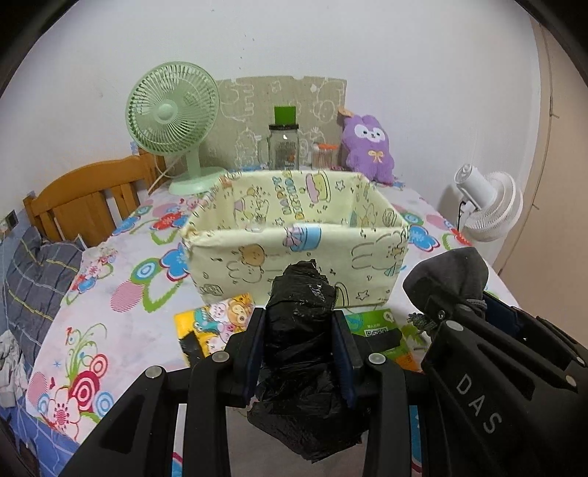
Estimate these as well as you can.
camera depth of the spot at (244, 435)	13.1 cm
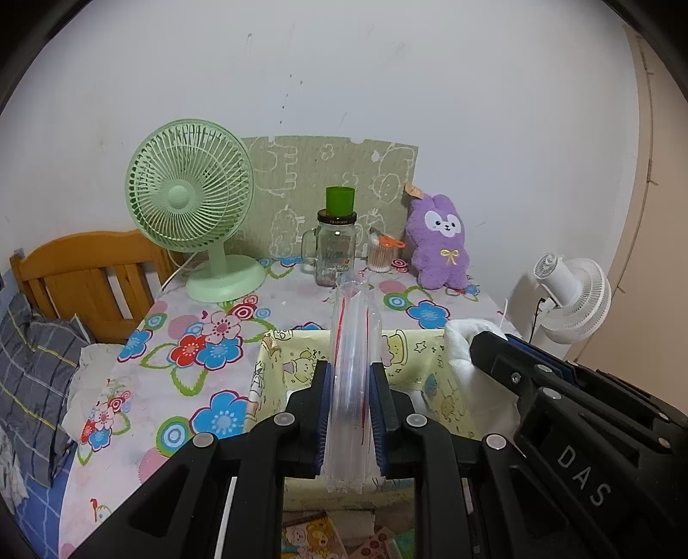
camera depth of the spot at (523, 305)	83.2 cm
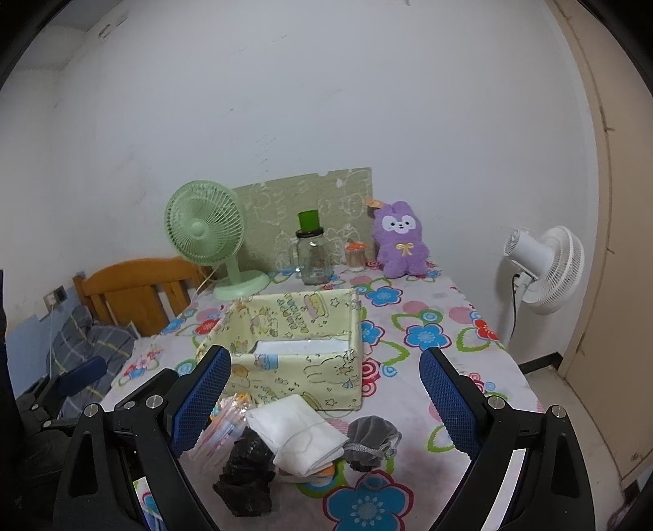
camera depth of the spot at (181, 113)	60.7 cm
